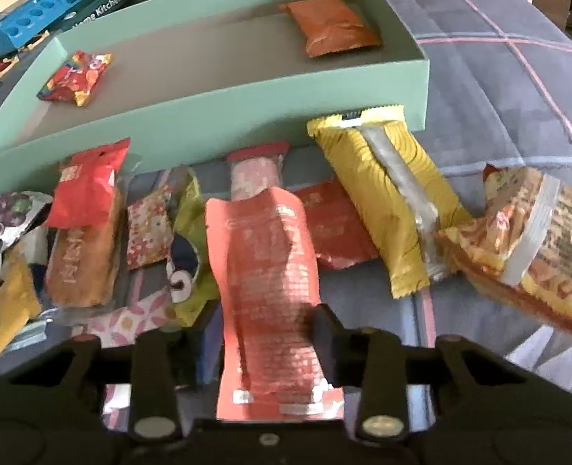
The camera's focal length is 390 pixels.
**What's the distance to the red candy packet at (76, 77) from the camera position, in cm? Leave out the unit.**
36

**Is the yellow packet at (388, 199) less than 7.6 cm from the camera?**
No.

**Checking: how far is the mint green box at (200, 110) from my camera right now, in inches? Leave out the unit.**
9

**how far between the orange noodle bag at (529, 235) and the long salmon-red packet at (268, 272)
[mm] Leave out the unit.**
112

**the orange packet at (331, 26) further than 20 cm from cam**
Yes.

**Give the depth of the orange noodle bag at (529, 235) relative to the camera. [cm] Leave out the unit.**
14

